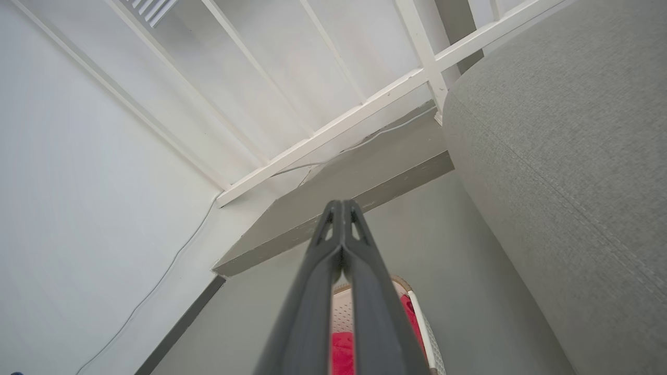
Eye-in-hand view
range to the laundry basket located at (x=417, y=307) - 14.4 inches
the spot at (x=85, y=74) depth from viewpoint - 27.2 inches
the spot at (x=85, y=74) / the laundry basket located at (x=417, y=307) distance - 40.2 inches
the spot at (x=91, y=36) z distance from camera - 26.9 inches
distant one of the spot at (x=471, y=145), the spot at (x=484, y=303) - the spot at (x=484, y=303)
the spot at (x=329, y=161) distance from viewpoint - 41.0 inches
